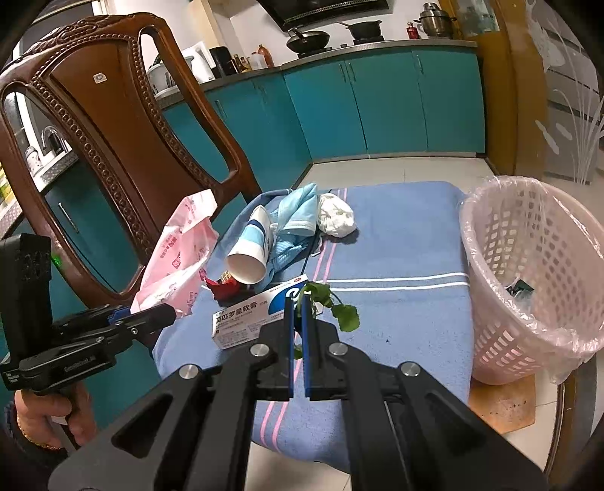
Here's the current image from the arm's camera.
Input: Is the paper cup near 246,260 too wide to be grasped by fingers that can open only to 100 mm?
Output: no
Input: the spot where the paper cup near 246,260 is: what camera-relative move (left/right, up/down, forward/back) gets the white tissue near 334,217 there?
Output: 113 mm to the left, 57 mm down, 45 mm back
